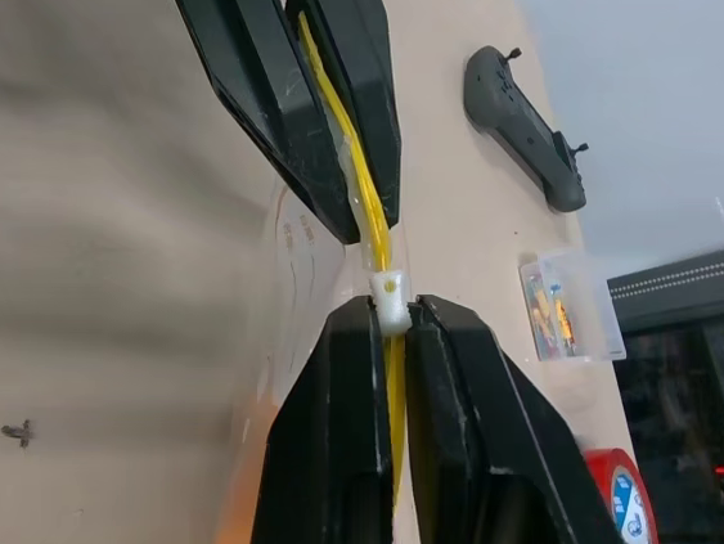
i need the depth for the little white slider at pixel (389, 302)
A: 8.8 centimeters
B: 2.1 centimeters
C: 4.3 centimeters
Answer: A
Would you say the point at (107, 372) is behind the point at (43, 491), depth-wise, from the camera's view?
A: Yes
B: No
Answer: A
From the camera's point of view, how much farther is the point at (127, 335) than the point at (493, 351)?
A: 18.2 centimeters
B: 5.2 centimeters
C: 9.7 centimeters
Answer: C
